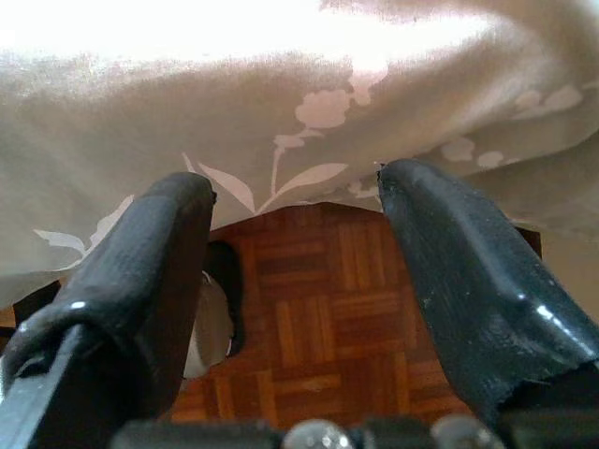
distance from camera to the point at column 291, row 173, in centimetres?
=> Approximately 17.5 centimetres.
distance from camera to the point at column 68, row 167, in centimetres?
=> Approximately 16.0 centimetres.
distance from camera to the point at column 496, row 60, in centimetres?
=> Approximately 13.0 centimetres.
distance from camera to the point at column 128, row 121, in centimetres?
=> Approximately 13.9 centimetres.
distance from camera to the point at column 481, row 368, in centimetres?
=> Approximately 6.2 centimetres.
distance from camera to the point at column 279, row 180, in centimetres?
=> Approximately 17.9 centimetres.
